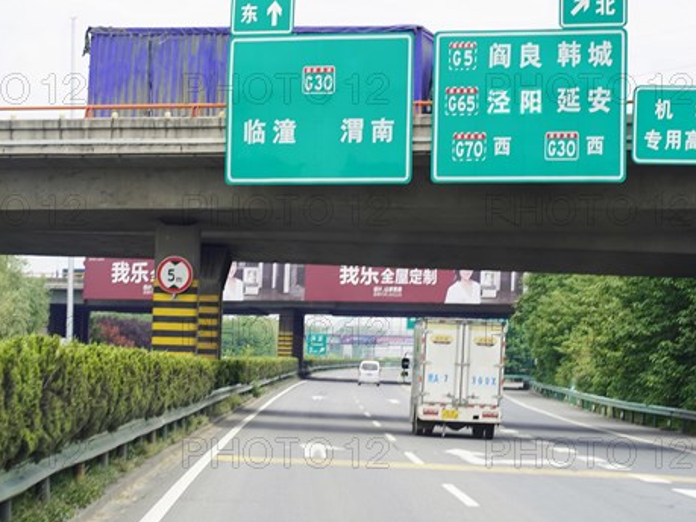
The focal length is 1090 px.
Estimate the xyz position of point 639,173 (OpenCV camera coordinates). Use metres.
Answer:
(6.50, -1.95, 24.40)

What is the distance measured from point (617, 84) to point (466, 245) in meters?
8.55

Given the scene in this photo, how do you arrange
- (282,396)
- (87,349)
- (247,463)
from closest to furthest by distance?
(87,349)
(247,463)
(282,396)

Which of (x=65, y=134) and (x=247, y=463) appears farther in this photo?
(x=65, y=134)

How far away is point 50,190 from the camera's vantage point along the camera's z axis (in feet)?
87.5

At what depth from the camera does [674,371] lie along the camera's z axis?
3656 centimetres

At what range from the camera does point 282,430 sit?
26.6 meters

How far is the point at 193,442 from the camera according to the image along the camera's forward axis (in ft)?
69.4

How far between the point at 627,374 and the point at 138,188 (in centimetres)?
2312

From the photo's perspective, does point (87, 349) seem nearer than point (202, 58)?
Yes

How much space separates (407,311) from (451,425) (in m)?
48.6

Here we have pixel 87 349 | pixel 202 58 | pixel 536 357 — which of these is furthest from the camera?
pixel 536 357

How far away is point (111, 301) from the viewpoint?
7104cm

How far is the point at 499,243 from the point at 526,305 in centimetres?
3994

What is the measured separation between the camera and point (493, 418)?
25778 mm

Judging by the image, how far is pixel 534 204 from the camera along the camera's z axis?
83.0ft

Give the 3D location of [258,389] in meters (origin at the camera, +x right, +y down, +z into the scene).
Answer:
(-3.86, 5.53, 46.96)

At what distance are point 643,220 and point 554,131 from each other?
3.81 m

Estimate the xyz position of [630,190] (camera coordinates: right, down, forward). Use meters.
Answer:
(6.34, -1.58, 24.55)

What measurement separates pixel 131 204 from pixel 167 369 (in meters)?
9.04

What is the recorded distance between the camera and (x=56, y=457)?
414 inches

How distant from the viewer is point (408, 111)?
24.3m

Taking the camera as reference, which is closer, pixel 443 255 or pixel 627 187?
pixel 627 187
